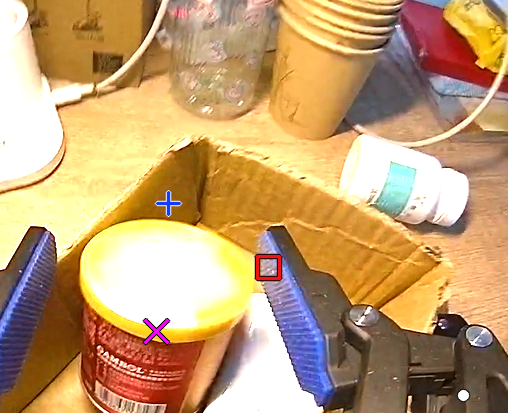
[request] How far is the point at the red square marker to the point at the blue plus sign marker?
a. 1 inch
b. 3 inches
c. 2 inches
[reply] b.
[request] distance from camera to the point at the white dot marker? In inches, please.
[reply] 3 inches
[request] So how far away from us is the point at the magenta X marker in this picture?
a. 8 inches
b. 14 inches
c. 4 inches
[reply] c.
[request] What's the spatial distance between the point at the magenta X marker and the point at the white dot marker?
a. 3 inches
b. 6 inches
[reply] a.
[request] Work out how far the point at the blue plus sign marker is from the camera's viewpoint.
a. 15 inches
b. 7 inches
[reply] b.
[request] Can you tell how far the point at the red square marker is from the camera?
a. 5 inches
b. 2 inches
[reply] a.
